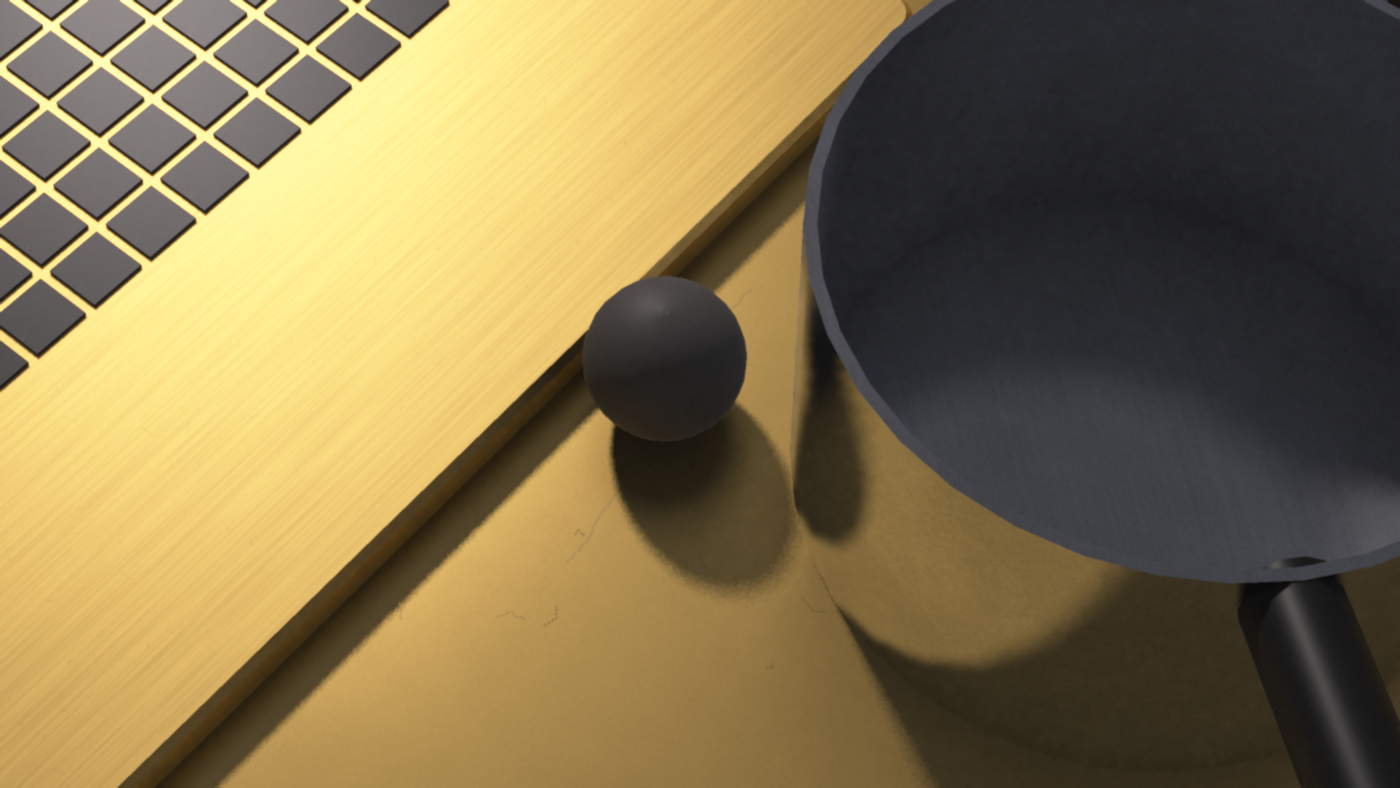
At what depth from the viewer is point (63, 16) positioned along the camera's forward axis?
69.6 centimetres

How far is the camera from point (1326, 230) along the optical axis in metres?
0.662

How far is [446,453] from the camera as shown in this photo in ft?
2.054

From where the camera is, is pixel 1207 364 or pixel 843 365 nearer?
pixel 843 365

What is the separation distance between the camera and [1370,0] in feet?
1.975

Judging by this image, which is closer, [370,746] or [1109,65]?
[370,746]

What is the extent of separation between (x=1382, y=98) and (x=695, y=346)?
0.567 ft

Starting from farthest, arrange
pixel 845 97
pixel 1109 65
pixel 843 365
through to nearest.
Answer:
pixel 1109 65 → pixel 845 97 → pixel 843 365

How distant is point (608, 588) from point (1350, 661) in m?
0.187

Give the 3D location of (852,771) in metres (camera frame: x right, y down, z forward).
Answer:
(0.035, 0.086, 0.597)

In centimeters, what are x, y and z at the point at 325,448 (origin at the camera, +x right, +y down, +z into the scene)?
(-9.0, 1.3, 62.6)

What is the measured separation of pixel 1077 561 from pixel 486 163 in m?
0.220

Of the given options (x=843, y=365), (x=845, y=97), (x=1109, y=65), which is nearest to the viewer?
(x=843, y=365)

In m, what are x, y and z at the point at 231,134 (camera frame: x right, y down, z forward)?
(-0.121, -0.067, 0.675)

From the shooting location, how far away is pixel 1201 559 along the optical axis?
625 millimetres

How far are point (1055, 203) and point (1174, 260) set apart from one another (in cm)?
3.4

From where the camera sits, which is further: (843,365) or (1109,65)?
(1109,65)

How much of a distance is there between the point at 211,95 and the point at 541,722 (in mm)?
195

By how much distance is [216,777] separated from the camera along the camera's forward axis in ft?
1.943

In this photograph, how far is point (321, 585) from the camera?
0.606 metres

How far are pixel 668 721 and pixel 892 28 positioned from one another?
8.20 inches

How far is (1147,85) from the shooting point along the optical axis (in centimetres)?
64.7

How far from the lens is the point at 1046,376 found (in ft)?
2.141
